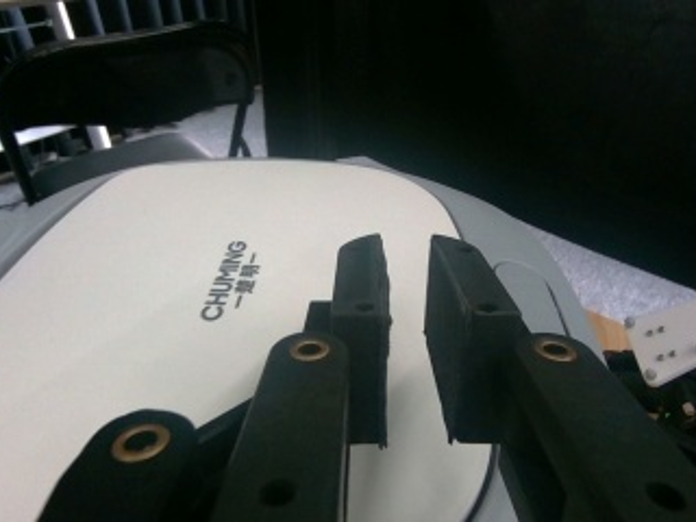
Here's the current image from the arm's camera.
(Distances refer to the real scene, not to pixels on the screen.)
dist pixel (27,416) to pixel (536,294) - 14.8 centimeters.
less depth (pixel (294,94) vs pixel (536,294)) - Pixel (536,294).
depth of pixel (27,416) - 11.8 centimeters.
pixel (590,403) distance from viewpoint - 6.0 centimeters.
